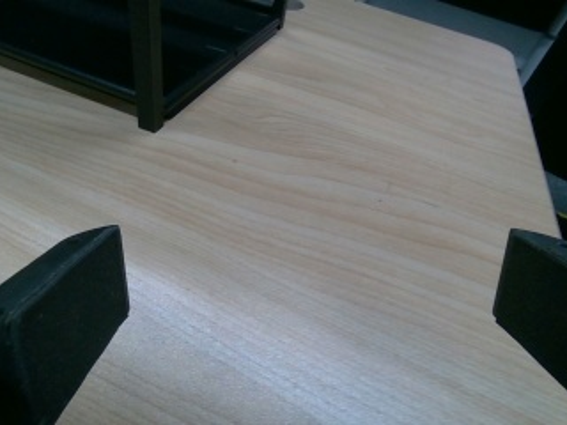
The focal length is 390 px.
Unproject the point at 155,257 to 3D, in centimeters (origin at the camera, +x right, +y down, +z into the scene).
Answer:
(-4.1, 1.4, 12.2)

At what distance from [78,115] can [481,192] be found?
18.5 cm

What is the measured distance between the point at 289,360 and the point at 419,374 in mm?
37

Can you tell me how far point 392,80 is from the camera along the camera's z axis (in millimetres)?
255

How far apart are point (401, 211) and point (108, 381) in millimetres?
120

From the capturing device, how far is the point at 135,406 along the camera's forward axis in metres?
0.09

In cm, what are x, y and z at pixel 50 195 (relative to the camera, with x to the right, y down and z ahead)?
(-8.2, -0.6, 13.3)

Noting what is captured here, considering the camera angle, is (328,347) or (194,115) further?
(194,115)

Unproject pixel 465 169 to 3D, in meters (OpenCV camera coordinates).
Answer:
(0.090, -0.021, 0.192)

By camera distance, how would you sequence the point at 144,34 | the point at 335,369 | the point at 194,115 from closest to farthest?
1. the point at 335,369
2. the point at 144,34
3. the point at 194,115

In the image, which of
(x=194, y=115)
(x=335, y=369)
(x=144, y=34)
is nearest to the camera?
(x=335, y=369)

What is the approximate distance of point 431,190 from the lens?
0.570 ft

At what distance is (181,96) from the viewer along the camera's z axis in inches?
7.10

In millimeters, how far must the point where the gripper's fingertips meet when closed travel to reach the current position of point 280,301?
23

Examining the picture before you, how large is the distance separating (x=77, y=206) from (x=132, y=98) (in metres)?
0.06

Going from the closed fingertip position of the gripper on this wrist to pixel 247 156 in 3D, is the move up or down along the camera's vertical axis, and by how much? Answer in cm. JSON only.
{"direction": "up", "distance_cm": 3.1}

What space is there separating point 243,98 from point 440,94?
133 mm

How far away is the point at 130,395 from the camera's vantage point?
9.2 centimetres

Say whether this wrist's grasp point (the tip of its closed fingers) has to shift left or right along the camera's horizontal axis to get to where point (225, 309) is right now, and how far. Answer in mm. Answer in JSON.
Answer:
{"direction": "left", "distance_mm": 24}

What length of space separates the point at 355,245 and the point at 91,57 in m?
0.15

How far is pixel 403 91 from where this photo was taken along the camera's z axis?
24.6 centimetres

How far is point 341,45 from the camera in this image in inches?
11.27

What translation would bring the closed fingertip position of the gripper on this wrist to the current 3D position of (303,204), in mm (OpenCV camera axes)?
(1, -10, 40)

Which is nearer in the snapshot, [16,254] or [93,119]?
[16,254]

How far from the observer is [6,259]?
112mm

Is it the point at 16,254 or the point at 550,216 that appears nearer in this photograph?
the point at 16,254

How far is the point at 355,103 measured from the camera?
0.22m
